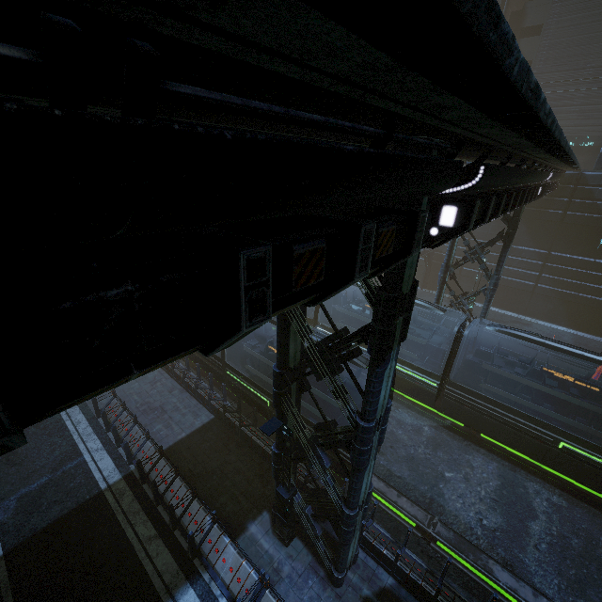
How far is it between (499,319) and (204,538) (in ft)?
88.8

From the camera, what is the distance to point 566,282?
24422 millimetres

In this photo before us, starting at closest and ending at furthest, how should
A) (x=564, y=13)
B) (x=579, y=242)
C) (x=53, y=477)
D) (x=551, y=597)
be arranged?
1. (x=551, y=597)
2. (x=53, y=477)
3. (x=579, y=242)
4. (x=564, y=13)

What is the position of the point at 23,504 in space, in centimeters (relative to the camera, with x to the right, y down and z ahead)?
(-1001, 736, 1088)

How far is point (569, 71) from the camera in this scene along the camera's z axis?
28.5 m

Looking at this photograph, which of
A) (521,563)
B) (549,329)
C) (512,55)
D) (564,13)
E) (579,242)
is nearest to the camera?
(512,55)

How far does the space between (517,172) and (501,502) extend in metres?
13.4

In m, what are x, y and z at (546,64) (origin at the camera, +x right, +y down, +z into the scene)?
(23.87, -23.05, 29.33)

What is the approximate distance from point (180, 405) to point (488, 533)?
14507mm

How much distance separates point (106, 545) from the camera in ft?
32.4

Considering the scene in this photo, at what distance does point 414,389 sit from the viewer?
16.6 meters

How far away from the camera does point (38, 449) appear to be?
12.9m

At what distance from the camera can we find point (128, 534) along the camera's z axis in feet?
33.3

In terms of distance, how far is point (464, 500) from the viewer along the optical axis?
42.0 ft

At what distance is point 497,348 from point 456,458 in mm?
5715

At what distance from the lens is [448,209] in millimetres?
5219

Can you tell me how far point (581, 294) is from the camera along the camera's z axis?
947 inches

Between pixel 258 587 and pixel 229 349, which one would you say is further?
pixel 229 349

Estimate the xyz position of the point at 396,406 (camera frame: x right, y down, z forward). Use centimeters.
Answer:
(560, 621, 1766)

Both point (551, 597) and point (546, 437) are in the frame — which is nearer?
point (551, 597)

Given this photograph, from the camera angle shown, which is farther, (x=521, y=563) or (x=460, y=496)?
(x=460, y=496)

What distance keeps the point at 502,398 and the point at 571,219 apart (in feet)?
58.6

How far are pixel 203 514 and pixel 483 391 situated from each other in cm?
1337
